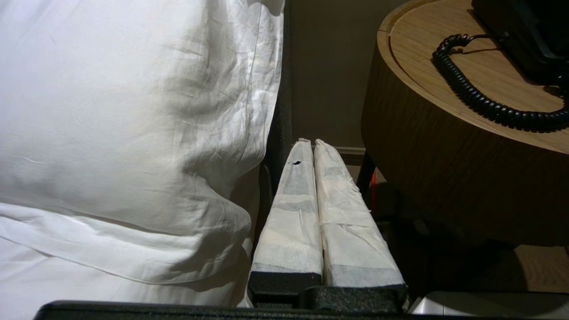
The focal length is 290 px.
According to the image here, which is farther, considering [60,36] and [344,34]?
[344,34]

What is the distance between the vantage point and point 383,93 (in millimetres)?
378

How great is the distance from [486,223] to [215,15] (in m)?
0.400

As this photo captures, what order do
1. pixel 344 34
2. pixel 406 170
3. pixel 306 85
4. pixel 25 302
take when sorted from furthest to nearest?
1. pixel 306 85
2. pixel 344 34
3. pixel 406 170
4. pixel 25 302

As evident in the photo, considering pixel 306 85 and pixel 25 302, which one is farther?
pixel 306 85

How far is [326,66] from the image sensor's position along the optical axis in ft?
2.415

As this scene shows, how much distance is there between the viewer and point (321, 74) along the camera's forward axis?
2.478 ft

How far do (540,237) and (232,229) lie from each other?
0.358m

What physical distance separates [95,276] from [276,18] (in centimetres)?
32.5

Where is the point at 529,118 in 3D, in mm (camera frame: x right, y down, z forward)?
(233, -44, 273)

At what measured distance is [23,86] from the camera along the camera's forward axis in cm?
22.3

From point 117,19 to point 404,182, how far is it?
1.237ft

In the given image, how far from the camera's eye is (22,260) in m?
0.211

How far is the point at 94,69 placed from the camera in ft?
0.751

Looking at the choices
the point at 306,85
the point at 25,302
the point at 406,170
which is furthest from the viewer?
the point at 306,85

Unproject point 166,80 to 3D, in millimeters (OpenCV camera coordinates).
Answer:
(-100, -70, 241)

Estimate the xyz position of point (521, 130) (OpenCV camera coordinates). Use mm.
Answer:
(230, -33, 279)

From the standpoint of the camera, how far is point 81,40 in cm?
23.8

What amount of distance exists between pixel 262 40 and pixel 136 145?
20.2cm

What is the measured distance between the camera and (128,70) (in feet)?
0.765

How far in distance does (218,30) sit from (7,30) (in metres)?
0.180

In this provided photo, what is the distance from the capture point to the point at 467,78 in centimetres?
33.7

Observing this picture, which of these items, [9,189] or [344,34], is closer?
[9,189]
